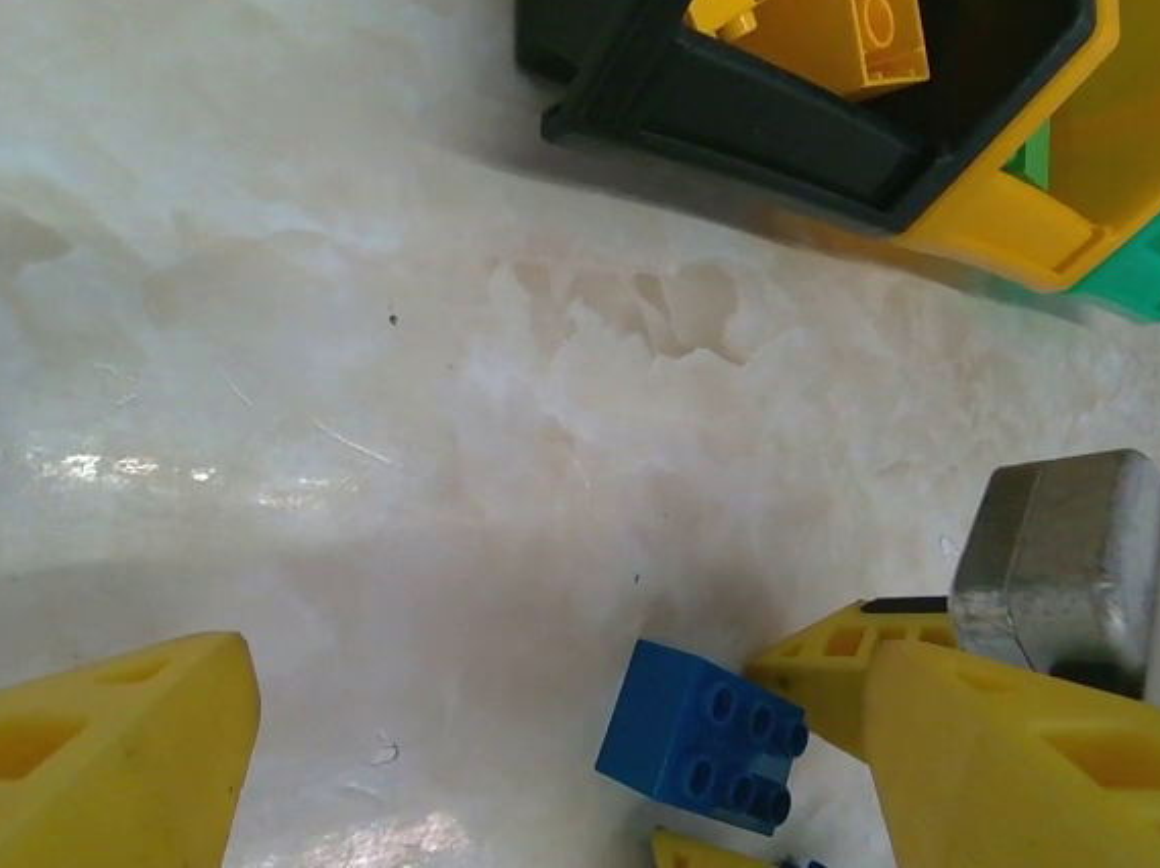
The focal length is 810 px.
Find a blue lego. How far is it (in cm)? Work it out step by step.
Position in the image: (700, 740)
Edge pixels: (684, 810), (731, 673)
Size in pixels = sqrt((731 - 684)^2 + (810 - 673)^2) = 145 px
True size ≈ 3.1 cm
Distance from the camera = focal length * true size / size in pixels = 810 * 3.1 / 145 = 17.3 cm
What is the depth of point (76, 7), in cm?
12.4
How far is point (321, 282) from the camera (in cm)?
14.8
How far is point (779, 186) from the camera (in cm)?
18.5
